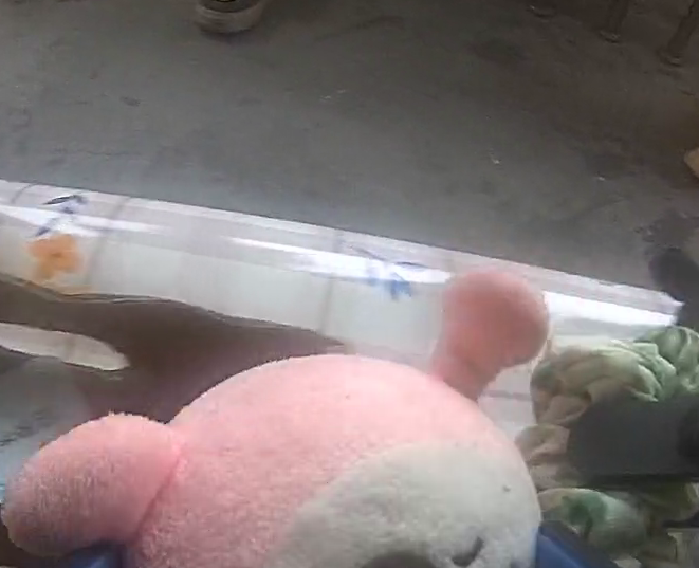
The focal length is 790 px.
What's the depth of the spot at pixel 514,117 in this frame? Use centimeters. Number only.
125.0
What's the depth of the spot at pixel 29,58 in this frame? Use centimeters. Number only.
117.5
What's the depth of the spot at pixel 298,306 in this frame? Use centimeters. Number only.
46.5
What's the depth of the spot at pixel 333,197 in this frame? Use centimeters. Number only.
109.3
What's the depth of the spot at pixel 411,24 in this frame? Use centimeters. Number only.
135.4
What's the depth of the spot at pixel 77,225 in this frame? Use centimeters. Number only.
49.1
